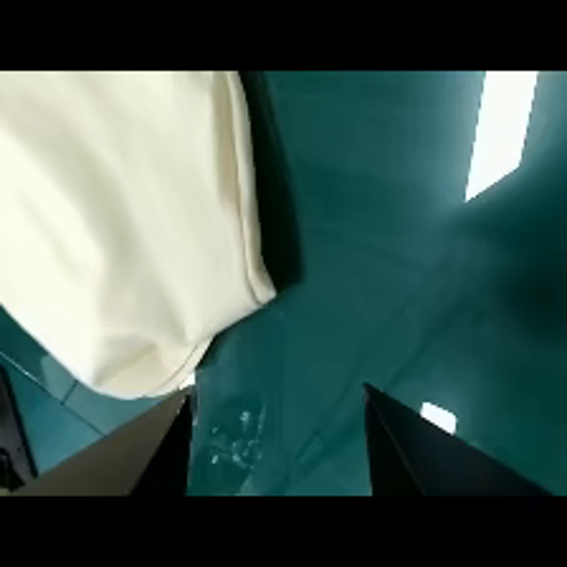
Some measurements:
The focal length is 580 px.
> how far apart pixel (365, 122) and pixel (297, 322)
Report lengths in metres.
0.087
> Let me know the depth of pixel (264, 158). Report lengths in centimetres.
20.9
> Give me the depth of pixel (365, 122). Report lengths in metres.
0.176
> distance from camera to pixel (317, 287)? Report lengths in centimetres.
22.0
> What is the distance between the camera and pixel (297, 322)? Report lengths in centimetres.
23.6
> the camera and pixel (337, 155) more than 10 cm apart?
Yes
